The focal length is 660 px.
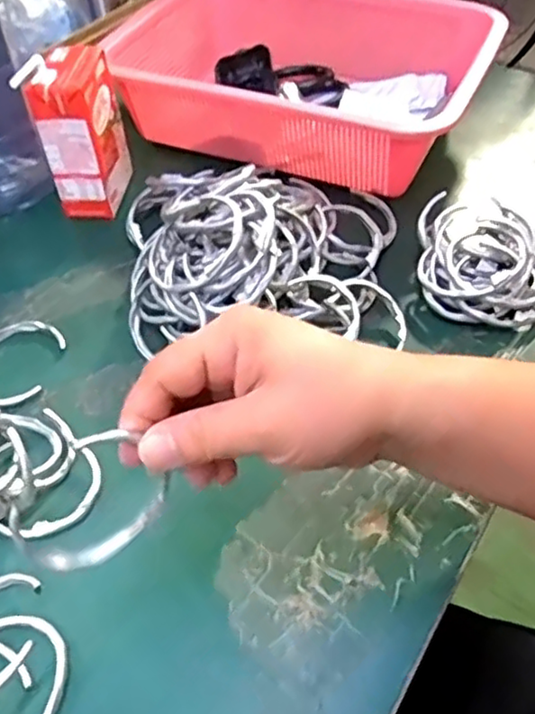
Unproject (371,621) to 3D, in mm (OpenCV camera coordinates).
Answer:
(48, 123, 308)

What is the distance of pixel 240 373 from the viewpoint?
0.259 m

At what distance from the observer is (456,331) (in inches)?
16.86

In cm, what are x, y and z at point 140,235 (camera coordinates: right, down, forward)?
(-9.3, -8.9, 48.0)

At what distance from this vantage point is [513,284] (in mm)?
426

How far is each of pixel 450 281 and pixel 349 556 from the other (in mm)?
197

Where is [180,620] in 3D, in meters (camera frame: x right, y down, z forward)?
(-0.041, 0.126, 0.313)

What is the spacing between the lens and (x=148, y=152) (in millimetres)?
569

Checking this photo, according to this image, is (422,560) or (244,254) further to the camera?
(244,254)

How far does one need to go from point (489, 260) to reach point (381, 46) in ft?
0.881

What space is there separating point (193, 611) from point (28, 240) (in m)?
0.317

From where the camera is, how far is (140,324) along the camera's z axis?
42.6 cm

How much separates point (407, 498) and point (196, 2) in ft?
1.662

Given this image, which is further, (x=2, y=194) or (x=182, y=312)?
(x=2, y=194)

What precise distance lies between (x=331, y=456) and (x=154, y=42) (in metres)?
0.466

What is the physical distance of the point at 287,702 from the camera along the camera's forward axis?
0.288 meters

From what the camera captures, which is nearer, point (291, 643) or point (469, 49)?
point (291, 643)

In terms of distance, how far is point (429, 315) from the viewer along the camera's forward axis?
0.437 m

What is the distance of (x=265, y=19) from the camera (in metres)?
0.628

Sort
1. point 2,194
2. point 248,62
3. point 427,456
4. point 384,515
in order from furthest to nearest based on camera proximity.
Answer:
point 248,62, point 2,194, point 384,515, point 427,456

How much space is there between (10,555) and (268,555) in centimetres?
13.0

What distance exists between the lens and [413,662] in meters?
0.298

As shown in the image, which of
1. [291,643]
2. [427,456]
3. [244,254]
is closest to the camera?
[427,456]
